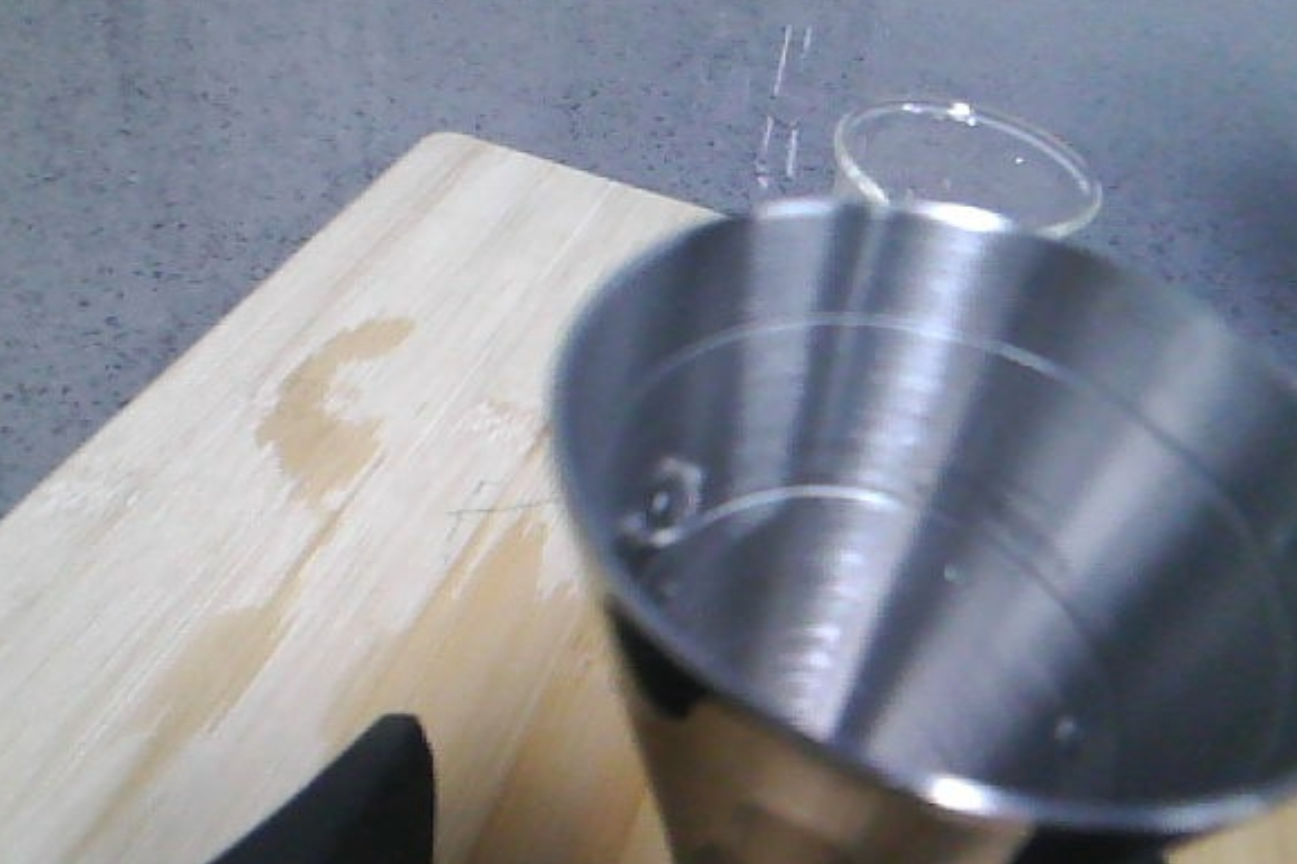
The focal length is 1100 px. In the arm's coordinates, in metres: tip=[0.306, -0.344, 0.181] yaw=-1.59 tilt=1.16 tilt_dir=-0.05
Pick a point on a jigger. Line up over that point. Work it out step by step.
Jigger: at (977, 555)
Spot straight below the gripper: (692, 796)
Error right in the image ≈ 0.018 m
Error up in the image ≈ -0.002 m
Image right, in the arm's axes = (cos(yaw), sin(yaw)) = (cos(-1.59), sin(-1.59)) = (-0.019, -1.000)
Image up, in the arm's axes = (-sin(yaw), cos(yaw)) = (1.000, -0.019)
Move = error right * image right + error up * image up = 0.018 * (-0.019, -1.000) + (-0.002) * (1.000, -0.019) = (-0.002, -0.018) m
Goal = tip + move = (0.306, -0.344) + (-0.002, -0.018) = (0.304, -0.362) m
Distance to move = sqrt((-0.002)^2 + (-0.018)^2) = 0.018 m
Lined up already (within 0.02 m)? 0.018 < 0.02, so yes
